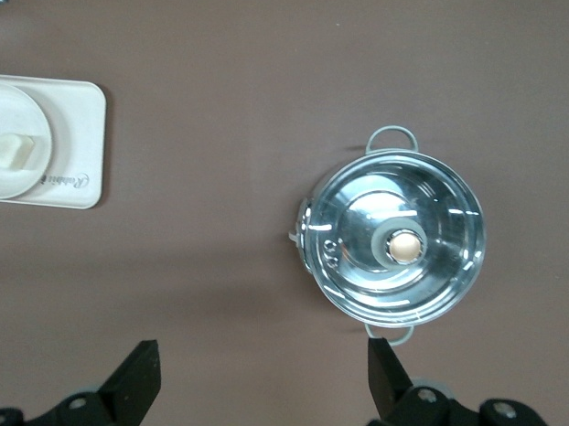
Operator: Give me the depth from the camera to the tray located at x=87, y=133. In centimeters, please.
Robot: About 63 cm.
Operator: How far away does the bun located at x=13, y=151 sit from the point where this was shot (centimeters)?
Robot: Close to 63 cm.
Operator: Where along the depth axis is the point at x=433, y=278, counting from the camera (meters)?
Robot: I'd estimate 0.54 m.
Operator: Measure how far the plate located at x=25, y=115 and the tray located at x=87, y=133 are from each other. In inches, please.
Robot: About 5 in apart.
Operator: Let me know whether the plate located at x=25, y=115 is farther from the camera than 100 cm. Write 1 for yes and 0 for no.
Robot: 0
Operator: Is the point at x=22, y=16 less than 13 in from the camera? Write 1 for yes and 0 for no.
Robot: 0
